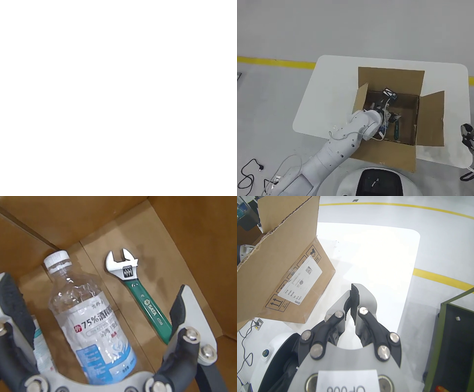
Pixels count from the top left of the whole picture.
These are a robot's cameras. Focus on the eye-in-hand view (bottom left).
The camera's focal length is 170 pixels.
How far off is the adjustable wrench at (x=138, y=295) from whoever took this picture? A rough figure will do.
227 mm
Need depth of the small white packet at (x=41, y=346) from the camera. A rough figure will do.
201 mm
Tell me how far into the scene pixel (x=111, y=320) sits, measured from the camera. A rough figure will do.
176 mm
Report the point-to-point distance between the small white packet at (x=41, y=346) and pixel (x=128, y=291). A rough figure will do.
134 mm
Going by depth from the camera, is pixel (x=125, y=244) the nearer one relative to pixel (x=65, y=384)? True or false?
false
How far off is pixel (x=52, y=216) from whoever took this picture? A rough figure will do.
119 mm
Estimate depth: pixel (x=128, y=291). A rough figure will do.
237 mm
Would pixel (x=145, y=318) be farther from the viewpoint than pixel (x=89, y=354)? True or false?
true
